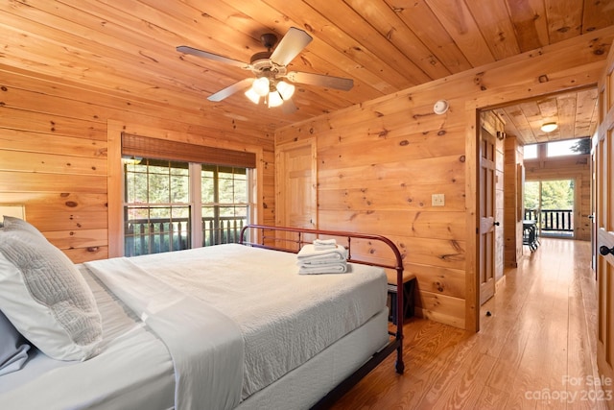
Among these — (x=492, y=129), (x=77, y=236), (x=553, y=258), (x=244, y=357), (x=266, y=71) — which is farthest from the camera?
(x=553, y=258)

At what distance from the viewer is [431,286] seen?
290 cm

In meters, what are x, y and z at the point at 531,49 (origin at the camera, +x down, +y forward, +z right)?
(-1.23, 2.27, 1.78)

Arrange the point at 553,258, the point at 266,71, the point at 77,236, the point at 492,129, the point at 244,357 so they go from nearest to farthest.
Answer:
the point at 244,357 → the point at 266,71 → the point at 77,236 → the point at 492,129 → the point at 553,258

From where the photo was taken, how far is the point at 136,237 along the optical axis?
3.35m

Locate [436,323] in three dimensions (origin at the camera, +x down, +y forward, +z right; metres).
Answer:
(1.17, 2.84, 1.28)

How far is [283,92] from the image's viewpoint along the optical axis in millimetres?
2023

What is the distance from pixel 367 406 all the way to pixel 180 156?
10.6 ft

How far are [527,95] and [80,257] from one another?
435 centimetres

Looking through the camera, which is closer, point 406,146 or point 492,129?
point 406,146

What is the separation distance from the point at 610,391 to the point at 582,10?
224 cm

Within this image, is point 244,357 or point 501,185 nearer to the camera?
point 244,357

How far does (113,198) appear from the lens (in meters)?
3.10

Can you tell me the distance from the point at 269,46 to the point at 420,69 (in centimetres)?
140

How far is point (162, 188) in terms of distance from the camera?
11.6 ft

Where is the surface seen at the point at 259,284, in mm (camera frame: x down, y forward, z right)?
(461, 1654, -275)

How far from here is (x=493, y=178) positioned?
3.59 m

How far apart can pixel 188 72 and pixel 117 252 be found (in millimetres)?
2049

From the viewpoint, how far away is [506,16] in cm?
186

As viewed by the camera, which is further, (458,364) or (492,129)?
(492,129)

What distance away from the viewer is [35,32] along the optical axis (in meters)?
1.98

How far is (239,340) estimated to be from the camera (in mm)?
1061

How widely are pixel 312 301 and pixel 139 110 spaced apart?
3076 mm
